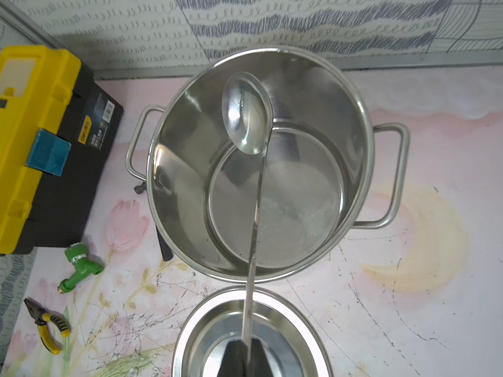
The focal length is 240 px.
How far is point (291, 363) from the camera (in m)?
0.368
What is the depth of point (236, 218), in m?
0.447
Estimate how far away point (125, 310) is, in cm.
48.4
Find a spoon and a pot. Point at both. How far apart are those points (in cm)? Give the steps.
Spoon: at (248, 111), depth ~ 22.8 cm
Pot: at (199, 176), depth ~ 44.4 cm
Difference in the image plane ~ 8.6 cm
Depth difference = 44.4 - 22.8 = 21.6 cm
Total distance = sqrt(difference in the image plane**2 + depth difference**2) = sqrt(8.6**2 + 21.6**2) = 23.2 cm
